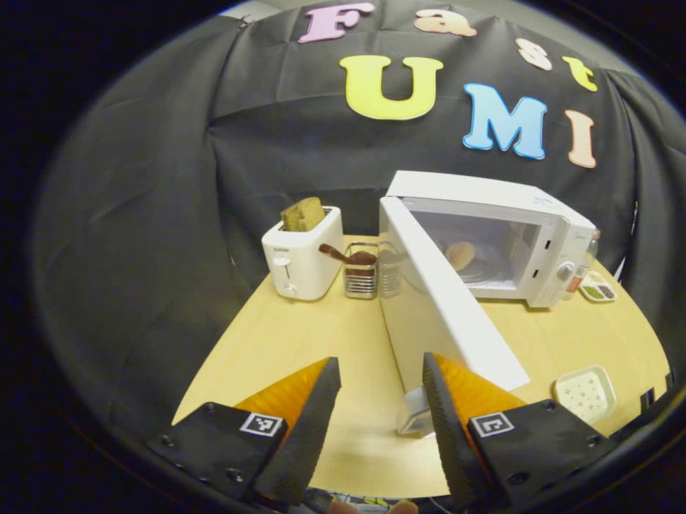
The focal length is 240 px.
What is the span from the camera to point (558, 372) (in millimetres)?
246

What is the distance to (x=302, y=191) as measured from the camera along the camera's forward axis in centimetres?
79.8

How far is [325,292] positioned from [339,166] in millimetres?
489

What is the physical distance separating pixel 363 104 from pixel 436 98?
0.824 ft

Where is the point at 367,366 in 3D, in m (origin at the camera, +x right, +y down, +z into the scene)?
(0.035, 0.211, 0.359)

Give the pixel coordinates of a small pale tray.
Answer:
[583, 394]

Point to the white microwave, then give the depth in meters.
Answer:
(500, 227), 0.498 meters

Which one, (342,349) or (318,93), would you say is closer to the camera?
(342,349)

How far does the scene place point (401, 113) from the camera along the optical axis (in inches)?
24.72

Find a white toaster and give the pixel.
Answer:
(301, 257)

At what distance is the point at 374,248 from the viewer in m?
0.53

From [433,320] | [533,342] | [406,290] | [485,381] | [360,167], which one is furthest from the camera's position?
[360,167]

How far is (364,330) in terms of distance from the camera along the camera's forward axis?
436 mm

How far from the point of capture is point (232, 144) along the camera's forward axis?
2.320 ft

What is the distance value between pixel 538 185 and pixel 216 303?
1416 mm

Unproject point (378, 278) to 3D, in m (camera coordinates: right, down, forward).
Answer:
(0.075, 0.051, 0.488)

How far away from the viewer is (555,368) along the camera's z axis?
25.6 centimetres

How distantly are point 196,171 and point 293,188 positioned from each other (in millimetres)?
381

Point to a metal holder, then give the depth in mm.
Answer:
(359, 275), 498 mm

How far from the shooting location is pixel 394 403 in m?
0.29

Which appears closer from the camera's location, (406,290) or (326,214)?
(406,290)

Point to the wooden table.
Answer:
(293, 344)
